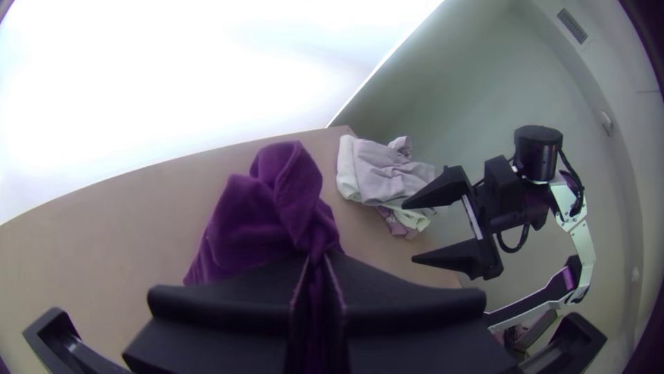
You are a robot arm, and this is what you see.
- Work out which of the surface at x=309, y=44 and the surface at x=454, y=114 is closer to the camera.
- the surface at x=309, y=44
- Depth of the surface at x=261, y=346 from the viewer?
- 3.6 cm
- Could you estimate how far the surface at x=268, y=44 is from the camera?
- 53.4 cm
